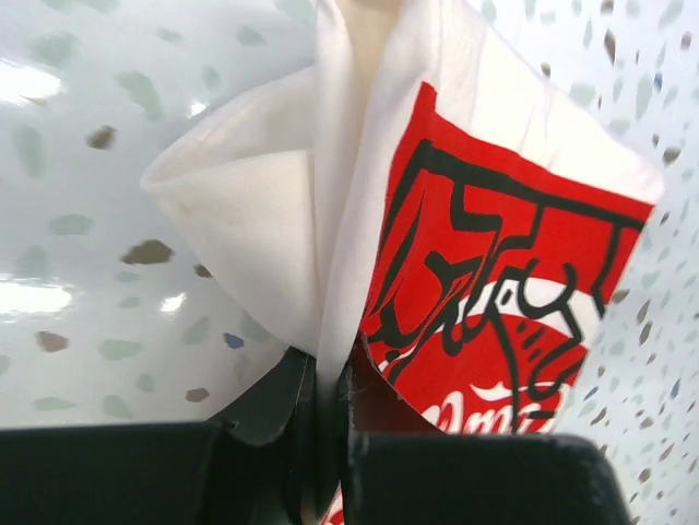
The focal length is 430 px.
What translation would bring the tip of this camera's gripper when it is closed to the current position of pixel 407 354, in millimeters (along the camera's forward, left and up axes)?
(80, -36, -23)

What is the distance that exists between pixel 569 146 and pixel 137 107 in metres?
0.23

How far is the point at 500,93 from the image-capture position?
21.9cm

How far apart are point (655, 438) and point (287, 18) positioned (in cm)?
49.3

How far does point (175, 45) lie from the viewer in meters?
0.16

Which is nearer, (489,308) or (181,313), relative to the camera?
(181,313)

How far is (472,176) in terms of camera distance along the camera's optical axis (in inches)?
8.77

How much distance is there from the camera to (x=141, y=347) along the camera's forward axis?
188 millimetres

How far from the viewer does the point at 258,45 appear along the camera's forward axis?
6.80 inches

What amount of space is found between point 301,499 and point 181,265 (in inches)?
5.72

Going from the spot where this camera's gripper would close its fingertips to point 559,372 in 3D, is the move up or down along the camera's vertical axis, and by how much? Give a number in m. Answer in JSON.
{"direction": "down", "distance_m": 0.053}

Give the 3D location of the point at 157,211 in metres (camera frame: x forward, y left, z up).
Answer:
(0.174, 0.082, 0.022)

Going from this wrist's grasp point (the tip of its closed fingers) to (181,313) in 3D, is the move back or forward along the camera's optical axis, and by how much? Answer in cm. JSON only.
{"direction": "forward", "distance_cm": 4.3}

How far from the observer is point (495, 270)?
25.0 centimetres

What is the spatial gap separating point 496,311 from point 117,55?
0.23m

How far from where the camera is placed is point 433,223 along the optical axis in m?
0.21

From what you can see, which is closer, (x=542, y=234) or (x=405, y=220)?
(x=405, y=220)

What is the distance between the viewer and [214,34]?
0.17 metres

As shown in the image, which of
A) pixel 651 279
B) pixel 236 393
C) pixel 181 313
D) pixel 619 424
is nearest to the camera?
pixel 181 313

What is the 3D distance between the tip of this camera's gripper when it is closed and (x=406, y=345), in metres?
0.09

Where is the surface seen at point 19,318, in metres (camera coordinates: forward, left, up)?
(0.165, 0.133, -0.021)

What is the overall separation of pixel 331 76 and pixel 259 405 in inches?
5.08

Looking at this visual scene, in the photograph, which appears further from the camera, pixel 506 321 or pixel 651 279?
pixel 651 279

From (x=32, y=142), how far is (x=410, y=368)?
0.641ft

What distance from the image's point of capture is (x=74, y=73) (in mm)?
151

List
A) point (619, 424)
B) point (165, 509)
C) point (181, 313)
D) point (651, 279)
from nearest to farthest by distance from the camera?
point (165, 509), point (181, 313), point (651, 279), point (619, 424)

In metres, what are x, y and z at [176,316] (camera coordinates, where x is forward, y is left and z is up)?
(0.191, 0.081, -0.023)
